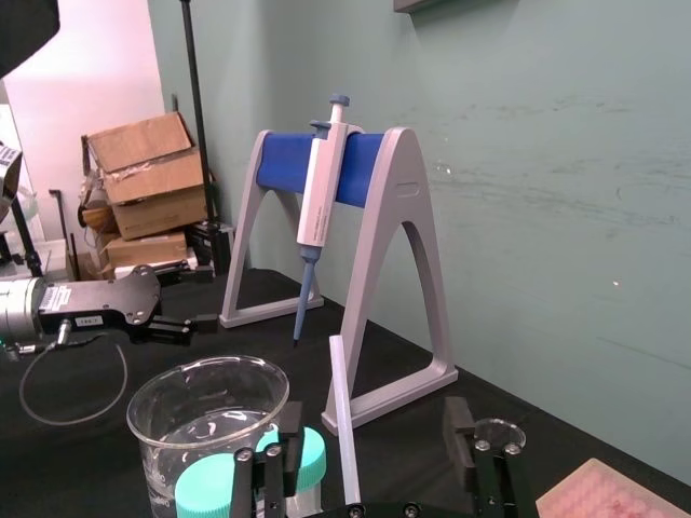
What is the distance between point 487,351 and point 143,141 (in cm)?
145.9

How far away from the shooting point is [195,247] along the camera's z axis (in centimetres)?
177.3

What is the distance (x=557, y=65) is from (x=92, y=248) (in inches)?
87.01

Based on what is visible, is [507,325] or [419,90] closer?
[507,325]

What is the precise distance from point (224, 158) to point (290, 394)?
145.2cm

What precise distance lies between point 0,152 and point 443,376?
0.44m

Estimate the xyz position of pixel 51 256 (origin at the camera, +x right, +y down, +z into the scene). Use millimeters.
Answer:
(-861, -28, 1216)

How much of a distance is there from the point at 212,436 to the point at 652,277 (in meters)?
0.57

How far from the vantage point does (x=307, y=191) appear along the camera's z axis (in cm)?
40.7

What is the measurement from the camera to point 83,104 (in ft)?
6.77

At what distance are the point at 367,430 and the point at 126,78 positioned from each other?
234.7 cm

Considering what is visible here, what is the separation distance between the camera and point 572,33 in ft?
1.88

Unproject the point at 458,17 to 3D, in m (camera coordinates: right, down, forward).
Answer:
(0.183, -0.420, 0.712)

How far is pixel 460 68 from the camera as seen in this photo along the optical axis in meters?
0.73

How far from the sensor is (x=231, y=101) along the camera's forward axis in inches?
60.75

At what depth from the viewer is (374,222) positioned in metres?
0.36

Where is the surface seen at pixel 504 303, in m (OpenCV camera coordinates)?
(0.273, 0.067, 0.747)

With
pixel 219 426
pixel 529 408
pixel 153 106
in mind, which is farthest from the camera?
pixel 153 106

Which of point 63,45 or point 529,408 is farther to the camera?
point 63,45

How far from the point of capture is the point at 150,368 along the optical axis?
51.0cm

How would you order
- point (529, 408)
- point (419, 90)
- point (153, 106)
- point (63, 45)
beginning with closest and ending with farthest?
point (529, 408) < point (419, 90) < point (63, 45) < point (153, 106)

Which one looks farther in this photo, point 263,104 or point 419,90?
point 263,104

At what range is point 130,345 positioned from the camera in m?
0.57
